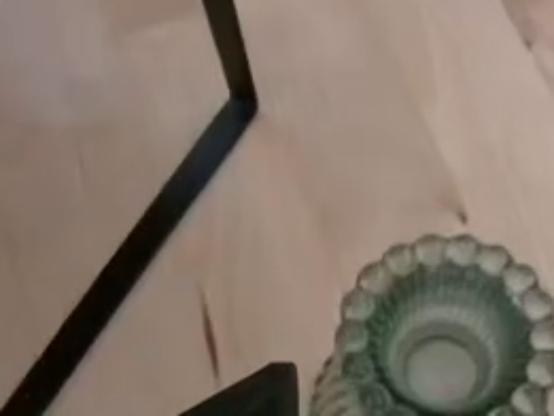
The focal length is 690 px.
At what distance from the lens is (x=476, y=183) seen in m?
0.22

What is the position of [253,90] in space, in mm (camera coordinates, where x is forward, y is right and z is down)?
(243, -7, -39)

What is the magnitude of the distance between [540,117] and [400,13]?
67 millimetres

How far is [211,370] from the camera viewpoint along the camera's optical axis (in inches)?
8.25

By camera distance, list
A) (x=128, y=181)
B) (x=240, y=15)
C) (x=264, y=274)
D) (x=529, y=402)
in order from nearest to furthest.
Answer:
(x=529, y=402) < (x=264, y=274) < (x=128, y=181) < (x=240, y=15)

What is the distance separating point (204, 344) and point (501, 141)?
119 mm

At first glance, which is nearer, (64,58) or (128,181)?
(128,181)

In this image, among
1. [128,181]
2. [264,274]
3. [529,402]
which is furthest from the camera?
[128,181]

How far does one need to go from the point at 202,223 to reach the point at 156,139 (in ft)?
0.12

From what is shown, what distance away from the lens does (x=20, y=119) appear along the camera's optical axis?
0.858ft

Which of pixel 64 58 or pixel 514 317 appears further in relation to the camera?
pixel 64 58

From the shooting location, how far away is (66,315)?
0.23 m

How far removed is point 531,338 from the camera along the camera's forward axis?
4.39 inches

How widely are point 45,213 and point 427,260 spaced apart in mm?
159

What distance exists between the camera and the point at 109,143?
0.826 feet

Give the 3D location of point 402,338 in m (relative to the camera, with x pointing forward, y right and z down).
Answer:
(0.122, 0.023, 0.024)

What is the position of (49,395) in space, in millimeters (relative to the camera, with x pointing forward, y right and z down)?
(213, -66, 56)

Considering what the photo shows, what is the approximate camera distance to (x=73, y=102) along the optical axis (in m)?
0.26

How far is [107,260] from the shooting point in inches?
9.12

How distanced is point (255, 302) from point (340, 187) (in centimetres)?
4.8

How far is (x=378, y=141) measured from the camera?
23.7 centimetres

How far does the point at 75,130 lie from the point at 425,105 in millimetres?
121
